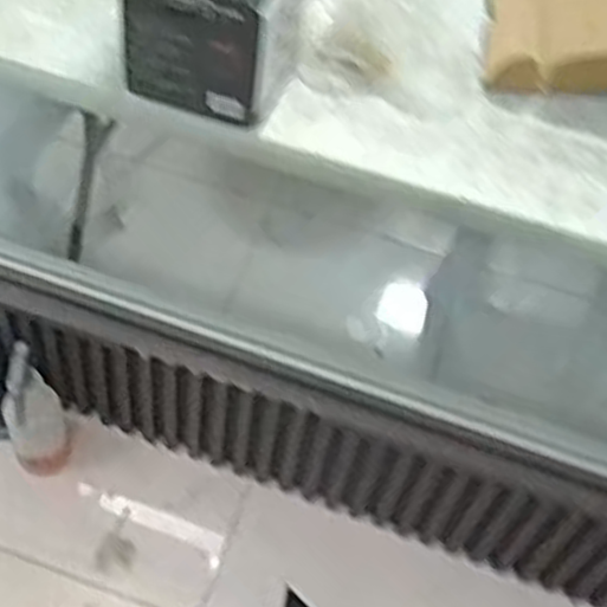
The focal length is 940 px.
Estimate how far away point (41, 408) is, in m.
1.39
